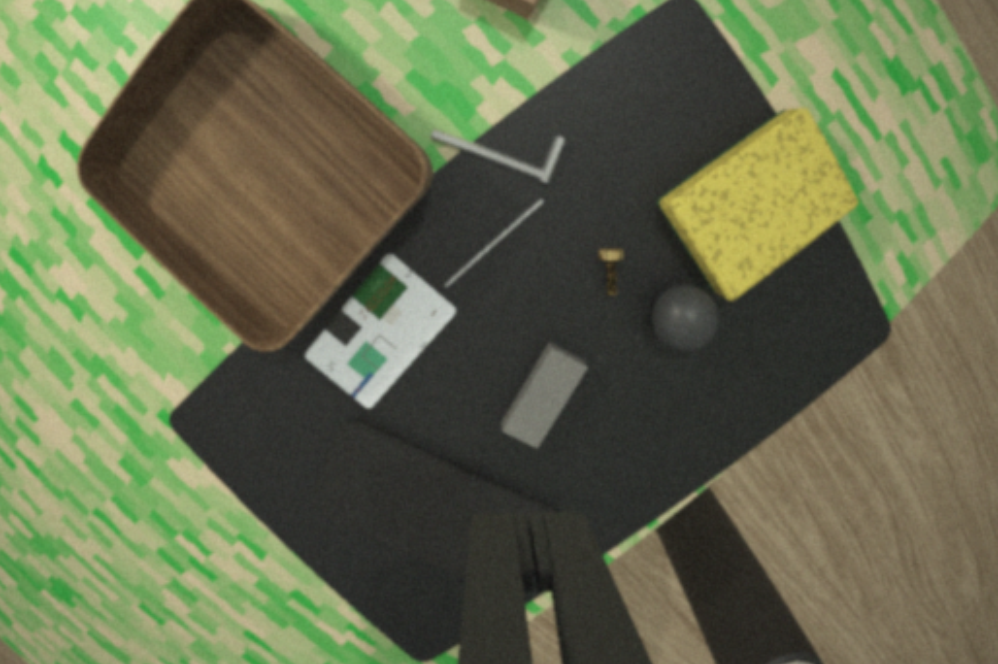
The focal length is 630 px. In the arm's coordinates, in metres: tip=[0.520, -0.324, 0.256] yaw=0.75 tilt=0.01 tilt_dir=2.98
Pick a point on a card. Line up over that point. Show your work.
Card: pixel (379, 331)
Where the gripper would land: (491, 270)
Offset right in the image ~ -0.068 m
Offset up in the image ~ -0.038 m
Image right, in the arm's axes = (cos(yaw), sin(yaw)) = (cos(0.75), sin(0.75)) = (0.732, 0.682)
Image up, in the arm's axes = (-sin(yaw), cos(yaw)) = (-0.682, 0.732)
Move = offset right * image right + offset up * image up = -0.068 * (0.732, 0.682) + (-0.038) * (-0.682, 0.732) = (-0.024, -0.074) m
New position = tip + move = (0.520, -0.324) + (-0.024, -0.074) = (0.496, -0.398) m
Distance to move = sqrt((-0.024)**2 + (-0.074)**2) = 0.078 m
Lined up before the move (within 0.02 m)? 0.078 >= 0.02, so no
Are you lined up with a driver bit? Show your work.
Driver bit: pixel (494, 241)
Where the gripper would land: (491, 270)
Offset right in the image ~ 0.001 m
Offset up in the image ~ 0.017 m
Image right, in the arm's axes = (cos(yaw), sin(yaw)) = (cos(0.75), sin(0.75)) = (0.732, 0.682)
Image up, in the arm's axes = (-sin(yaw), cos(yaw)) = (-0.682, 0.732)
Move = offset right * image right + offset up * image up = 0.001 * (0.732, 0.682) + 0.017 * (-0.682, 0.732) = (-0.011, 0.013) m
New position = tip + move = (0.520, -0.324) + (-0.011, 0.013) = (0.509, -0.311) m
Distance to move = sqrt((-0.011)**2 + 0.013**2) = 0.017 m
Lined up (within 0.02 m)? 0.017 < 0.02, so yes
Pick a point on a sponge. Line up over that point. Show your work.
Sponge: pixel (760, 202)
Where the gripper would land: (491, 270)
Offset right in the image ~ 0.153 m
Offset up in the image ~ 0.049 m
Image right, in the arm's axes = (cos(yaw), sin(yaw)) = (cos(0.75), sin(0.75)) = (0.732, 0.682)
Image up, in the arm's axes = (-sin(yaw), cos(yaw)) = (-0.682, 0.732)
Move = offset right * image right + offset up * image up = 0.153 * (0.732, 0.682) + 0.049 * (-0.682, 0.732) = (0.079, 0.140) m
New position = tip + move = (0.520, -0.324) + (0.079, 0.140) = (0.599, -0.184) m
Distance to move = sqrt(0.079**2 + 0.140**2) = 0.161 m
Lined up before the move (within 0.02 m)? 0.161 >= 0.02, so no
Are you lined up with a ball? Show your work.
Ball: pixel (684, 317)
Where the gripper would land: (491, 270)
Offset right in the image ~ 0.108 m
Offset up in the image ~ -0.019 m
Image right, in the arm's axes = (cos(yaw), sin(yaw)) = (cos(0.75), sin(0.75)) = (0.732, 0.682)
Image up, in the arm's axes = (-sin(yaw), cos(yaw)) = (-0.682, 0.732)
Move = offset right * image right + offset up * image up = 0.108 * (0.732, 0.682) + (-0.019) * (-0.682, 0.732) = (0.092, 0.060) m
New position = tip + move = (0.520, -0.324) + (0.092, 0.060) = (0.612, -0.264) m
Distance to move = sqrt(0.092**2 + 0.060**2) = 0.110 m
Lined up (within 0.02 m)? 0.110 >= 0.02, so no
